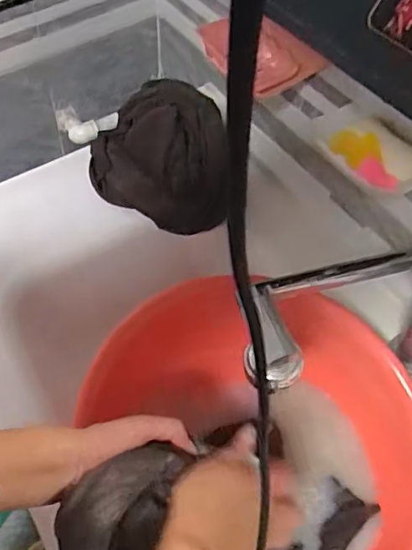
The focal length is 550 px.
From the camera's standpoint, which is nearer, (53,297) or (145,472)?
(145,472)

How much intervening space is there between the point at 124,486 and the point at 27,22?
0.740m

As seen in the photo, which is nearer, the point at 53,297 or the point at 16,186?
the point at 53,297

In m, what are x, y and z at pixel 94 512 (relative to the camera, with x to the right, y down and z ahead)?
(-0.085, 0.179, 0.404)

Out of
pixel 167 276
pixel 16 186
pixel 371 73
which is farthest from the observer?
pixel 16 186

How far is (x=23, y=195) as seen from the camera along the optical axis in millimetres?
786

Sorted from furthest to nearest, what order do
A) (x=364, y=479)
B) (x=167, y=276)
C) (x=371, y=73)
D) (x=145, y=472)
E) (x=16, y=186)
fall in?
(x=16, y=186) > (x=167, y=276) > (x=364, y=479) > (x=371, y=73) > (x=145, y=472)

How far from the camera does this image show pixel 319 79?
719mm

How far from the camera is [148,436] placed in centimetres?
45.3

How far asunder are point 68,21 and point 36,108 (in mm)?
156

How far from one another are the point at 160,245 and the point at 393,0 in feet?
1.250

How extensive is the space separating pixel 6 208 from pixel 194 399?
1.265ft

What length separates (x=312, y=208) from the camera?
2.459 feet

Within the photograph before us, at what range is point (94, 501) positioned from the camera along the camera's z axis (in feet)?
1.336

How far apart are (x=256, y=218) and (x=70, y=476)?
41.8cm

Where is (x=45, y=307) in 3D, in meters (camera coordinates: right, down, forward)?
(-0.214, 0.043, 0.702)

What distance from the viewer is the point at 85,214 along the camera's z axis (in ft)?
2.529

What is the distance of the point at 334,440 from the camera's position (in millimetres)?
650

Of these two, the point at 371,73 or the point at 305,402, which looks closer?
the point at 371,73

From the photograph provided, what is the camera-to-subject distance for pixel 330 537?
0.611 meters

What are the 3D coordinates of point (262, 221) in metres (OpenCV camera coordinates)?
(0.069, -0.070, 0.729)

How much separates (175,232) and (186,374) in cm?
19.1

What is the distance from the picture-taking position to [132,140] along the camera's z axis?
2.504 feet
